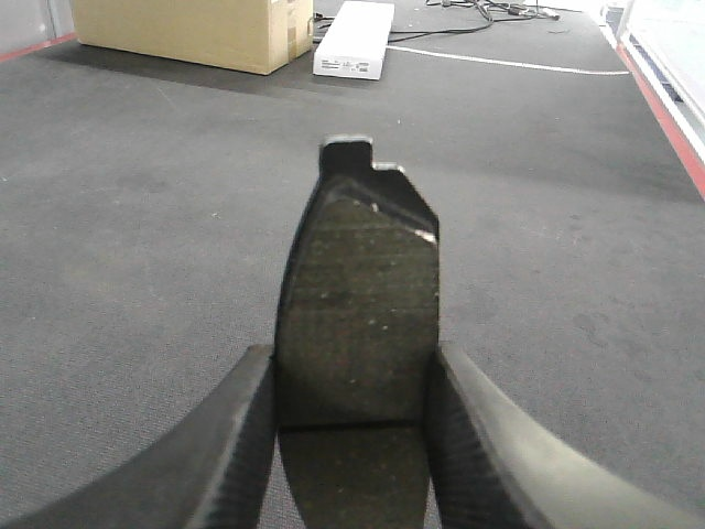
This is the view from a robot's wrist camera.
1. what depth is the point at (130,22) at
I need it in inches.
Looks like 44.2 in.
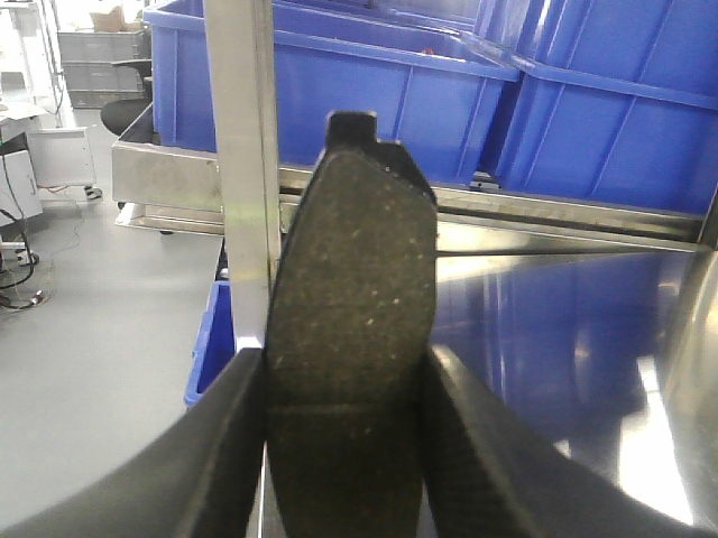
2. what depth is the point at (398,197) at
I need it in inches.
Looks like 4.3 in.
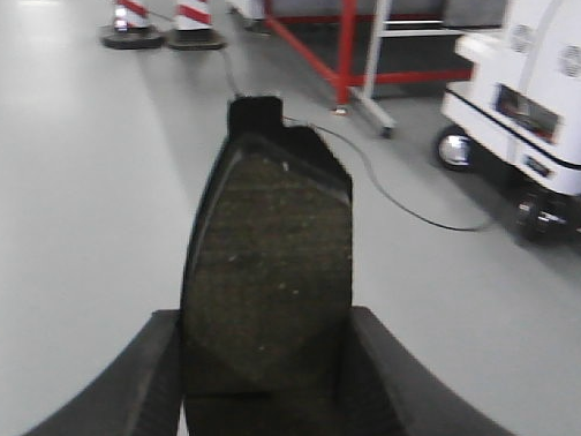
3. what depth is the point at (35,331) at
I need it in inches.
Looks like 57.1 in.
